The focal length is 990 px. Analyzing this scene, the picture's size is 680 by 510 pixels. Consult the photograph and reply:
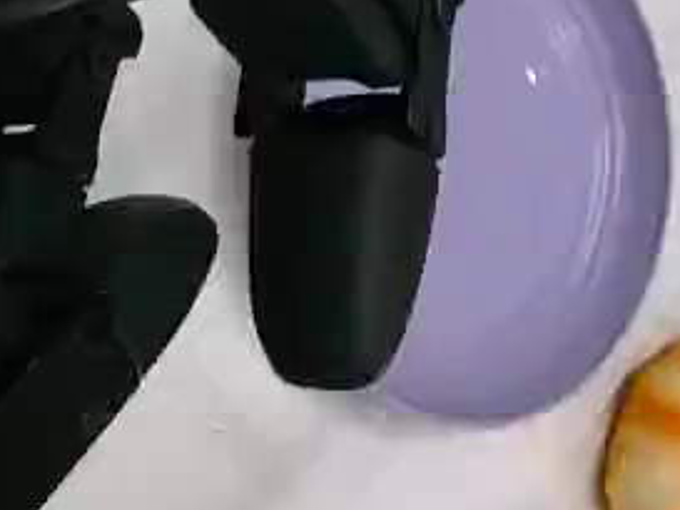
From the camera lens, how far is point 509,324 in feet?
1.268

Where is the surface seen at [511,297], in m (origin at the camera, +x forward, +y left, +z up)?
(0.387, -0.067, -0.016)

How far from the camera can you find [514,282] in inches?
15.27

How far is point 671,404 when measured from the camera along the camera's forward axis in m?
0.423

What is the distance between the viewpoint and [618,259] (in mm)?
410

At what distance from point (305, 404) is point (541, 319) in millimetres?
111

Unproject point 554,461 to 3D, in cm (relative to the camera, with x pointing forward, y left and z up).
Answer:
(41.2, -8.8, -8.5)

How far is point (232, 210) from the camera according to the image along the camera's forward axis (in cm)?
31.8

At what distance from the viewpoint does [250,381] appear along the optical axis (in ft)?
1.064

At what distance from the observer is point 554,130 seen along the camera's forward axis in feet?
1.303

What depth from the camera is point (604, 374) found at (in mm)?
430

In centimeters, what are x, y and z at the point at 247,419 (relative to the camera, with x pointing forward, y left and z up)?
(32.4, 3.0, -5.3)

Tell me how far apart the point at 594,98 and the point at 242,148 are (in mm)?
168

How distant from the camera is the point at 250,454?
32.6 cm

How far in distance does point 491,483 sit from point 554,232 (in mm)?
102
